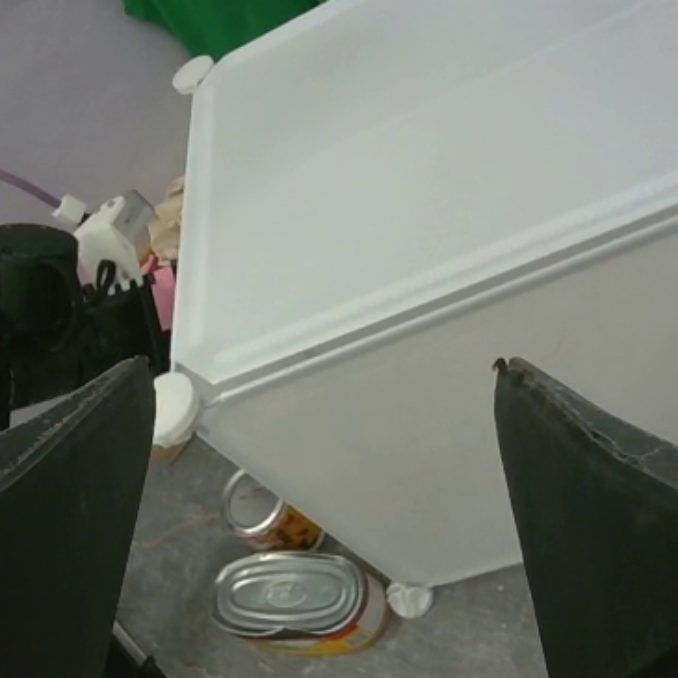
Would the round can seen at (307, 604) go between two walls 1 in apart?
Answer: no
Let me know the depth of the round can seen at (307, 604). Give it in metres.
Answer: 0.549
